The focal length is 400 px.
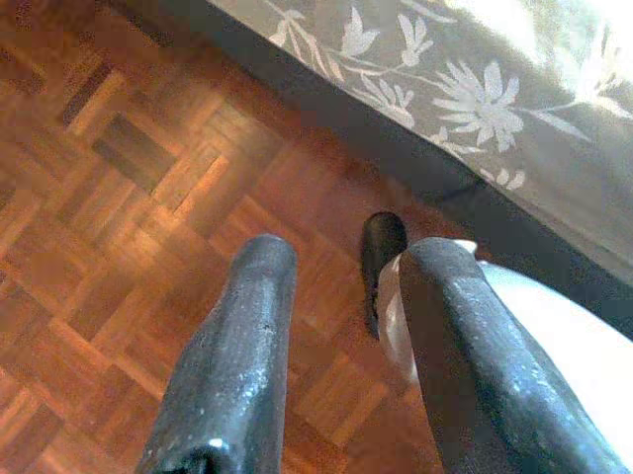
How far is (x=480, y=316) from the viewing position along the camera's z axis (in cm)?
6.6

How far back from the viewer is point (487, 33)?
25.5cm

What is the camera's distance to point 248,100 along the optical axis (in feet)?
2.187

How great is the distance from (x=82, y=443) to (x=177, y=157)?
508 mm

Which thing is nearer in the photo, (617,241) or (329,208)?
(617,241)

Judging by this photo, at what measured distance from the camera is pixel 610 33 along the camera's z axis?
22.2cm

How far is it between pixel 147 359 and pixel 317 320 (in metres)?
0.292

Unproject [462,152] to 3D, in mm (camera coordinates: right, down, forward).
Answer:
(136, -75, 367)

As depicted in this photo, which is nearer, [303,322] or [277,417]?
[277,417]

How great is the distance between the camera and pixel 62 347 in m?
0.675

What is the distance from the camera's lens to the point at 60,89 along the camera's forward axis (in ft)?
2.250

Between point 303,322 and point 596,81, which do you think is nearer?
point 596,81

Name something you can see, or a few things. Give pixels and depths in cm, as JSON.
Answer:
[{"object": "parquet floor", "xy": [120, 198], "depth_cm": 67.8}]

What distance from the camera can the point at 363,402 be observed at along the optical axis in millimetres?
655

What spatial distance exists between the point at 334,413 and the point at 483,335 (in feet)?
2.158

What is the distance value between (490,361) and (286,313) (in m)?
0.035

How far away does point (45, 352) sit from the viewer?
67.4 centimetres

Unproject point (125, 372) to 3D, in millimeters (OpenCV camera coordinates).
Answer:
(-318, 233, 667)
